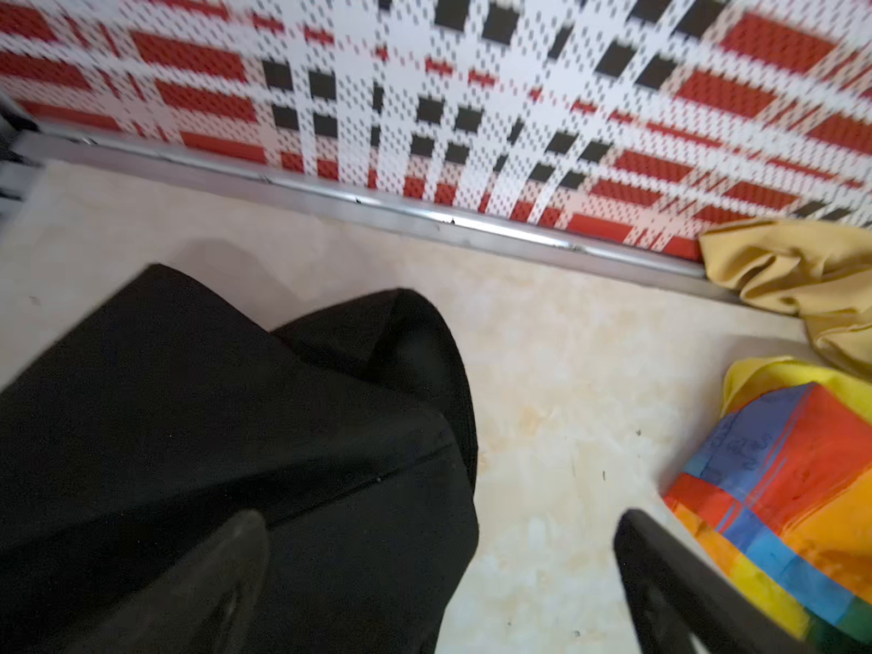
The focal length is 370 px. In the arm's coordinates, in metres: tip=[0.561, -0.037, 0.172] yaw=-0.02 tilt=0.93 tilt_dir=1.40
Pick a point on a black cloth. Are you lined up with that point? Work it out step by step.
Black cloth: pixel (114, 494)
Where the gripper would land if lowered vertically: (393, 525)
Gap right in the picture ≈ -0.118 m
Gap up in the picture ≈ 0.013 m
Picture right, in the arm's axes = (cos(yaw), sin(yaw)) = (cos(-0.02), sin(-0.02)) = (1.000, -0.020)
Picture up, in the arm's axes = (-sin(yaw), cos(yaw)) = (0.020, 1.000)
Move = gap right × picture right + gap up × picture up = -0.118 × (1.000, -0.020) + 0.013 × (0.020, 1.000) = (-0.118, 0.015) m
New position = tip + move = (0.561, -0.037) + (-0.118, 0.015) = (0.443, -0.022) m
Length of the move = √((-0.118)² + 0.015²) = 0.119 m
Lined up (within 0.02 m)? 0.119 ≥ 0.02, so no
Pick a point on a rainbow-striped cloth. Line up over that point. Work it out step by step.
Rainbow-striped cloth: pixel (811, 496)
Where the gripper would land if lowered vertically: (393, 525)
Gap right in the picture ≈ 0.303 m
Gap up in the picture ≈ 0.013 m
Picture right, in the arm's axes = (cos(yaw), sin(yaw)) = (cos(-0.02), sin(-0.02)) = (1.000, -0.020)
Picture up, in the arm's axes = (-sin(yaw), cos(yaw)) = (0.020, 1.000)
Move = gap right × picture right + gap up × picture up = 0.303 × (1.000, -0.020) + 0.013 × (0.020, 1.000) = (0.303, 0.007) m
New position = tip + move = (0.561, -0.037) + (0.303, 0.007) = (0.864, -0.030) m
Length of the move = √(0.303² + 0.007²) = 0.303 m
Already lined up (within 0.02 m)? 0.303 ≥ 0.02, so no
